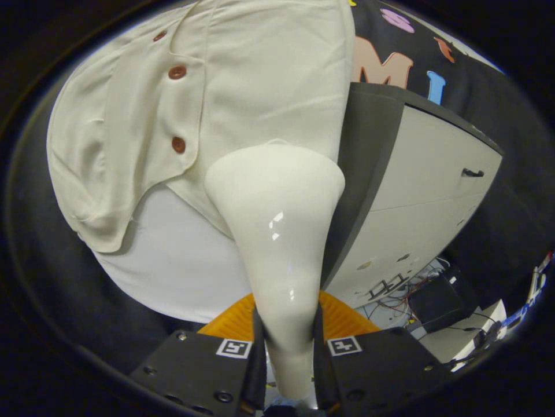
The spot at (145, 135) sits 10.9 cm from the camera.
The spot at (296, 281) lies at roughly 10.4 cm from the camera.
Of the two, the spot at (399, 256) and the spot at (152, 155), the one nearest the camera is the spot at (152, 155).
